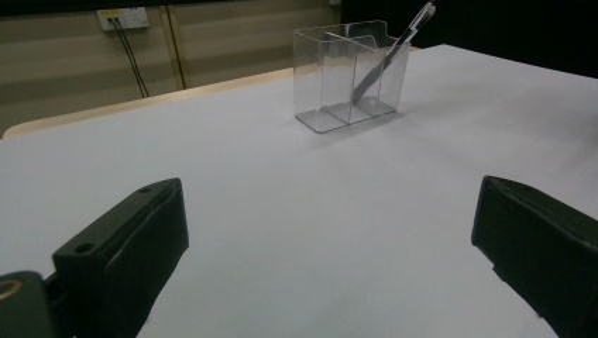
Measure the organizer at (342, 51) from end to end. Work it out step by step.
Real span: about 13.1 cm
Opposite edges: (294, 76), (404, 76)
Span in pixels = 404 - 294 = 110 px
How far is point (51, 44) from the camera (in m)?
1.101
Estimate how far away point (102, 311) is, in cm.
5.7
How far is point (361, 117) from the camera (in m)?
0.361
